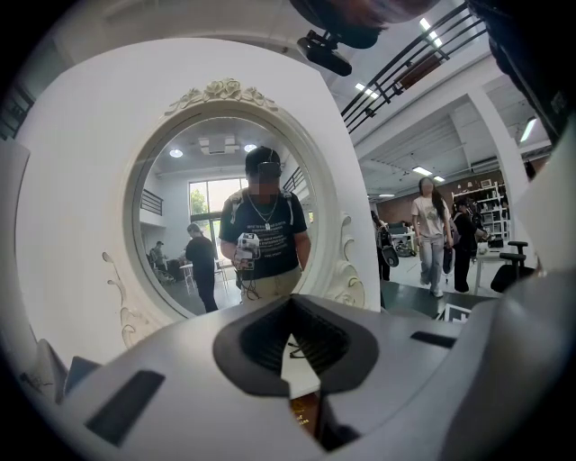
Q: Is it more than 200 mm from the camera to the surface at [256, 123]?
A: Yes.
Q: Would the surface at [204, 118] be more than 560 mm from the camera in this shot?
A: No.
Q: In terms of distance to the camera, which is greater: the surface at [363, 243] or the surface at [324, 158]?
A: The surface at [363, 243].
